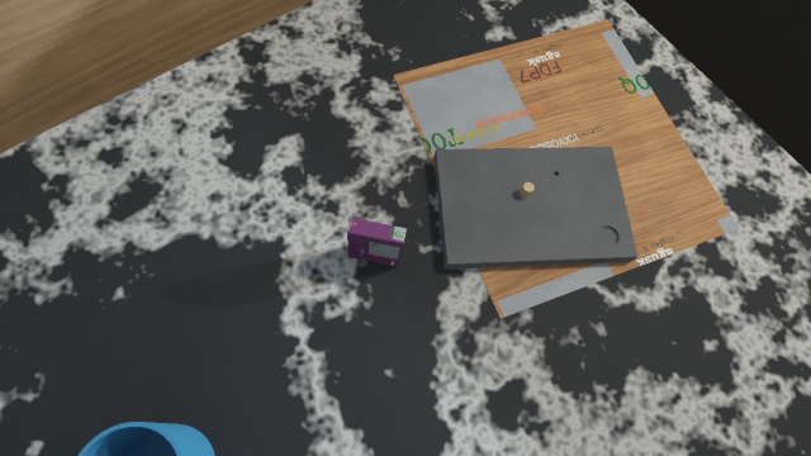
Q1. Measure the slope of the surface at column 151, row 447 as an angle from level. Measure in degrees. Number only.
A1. 0

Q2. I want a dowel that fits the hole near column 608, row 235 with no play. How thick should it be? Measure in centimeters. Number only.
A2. 2

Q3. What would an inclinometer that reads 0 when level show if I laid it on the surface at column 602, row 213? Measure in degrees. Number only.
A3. 0

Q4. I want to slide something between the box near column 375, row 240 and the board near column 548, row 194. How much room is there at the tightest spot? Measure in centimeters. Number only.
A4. 4

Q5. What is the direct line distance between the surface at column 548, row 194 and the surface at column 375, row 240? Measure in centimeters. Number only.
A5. 19

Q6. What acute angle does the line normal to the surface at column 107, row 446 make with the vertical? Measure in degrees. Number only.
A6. 90

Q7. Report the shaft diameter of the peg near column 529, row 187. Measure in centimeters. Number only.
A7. 1

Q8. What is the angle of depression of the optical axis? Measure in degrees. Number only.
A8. 68

